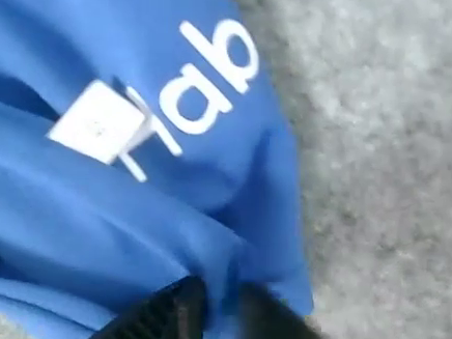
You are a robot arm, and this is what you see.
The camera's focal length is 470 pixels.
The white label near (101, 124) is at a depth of 5 in.
